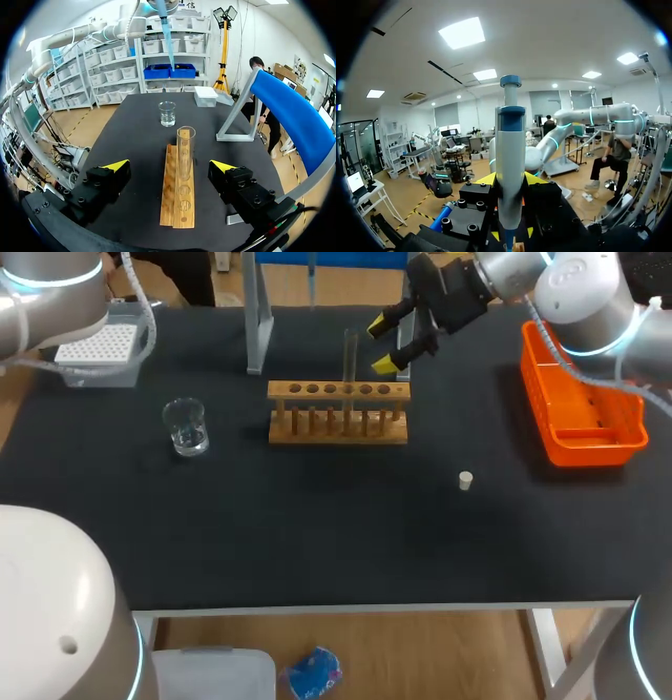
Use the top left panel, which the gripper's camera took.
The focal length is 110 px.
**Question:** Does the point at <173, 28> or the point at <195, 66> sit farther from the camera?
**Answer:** The farther one is the point at <195, 66>.

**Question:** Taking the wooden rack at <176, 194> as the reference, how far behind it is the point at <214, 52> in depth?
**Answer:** The point at <214, 52> is 1.63m farther back.

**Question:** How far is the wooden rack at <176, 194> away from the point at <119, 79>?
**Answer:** That's roughly 2.17m.

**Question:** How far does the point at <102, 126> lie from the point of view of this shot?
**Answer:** It's roughly 1.66m from the lens.

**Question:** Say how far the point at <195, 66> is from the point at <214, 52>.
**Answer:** About 0.52m, straight-line.

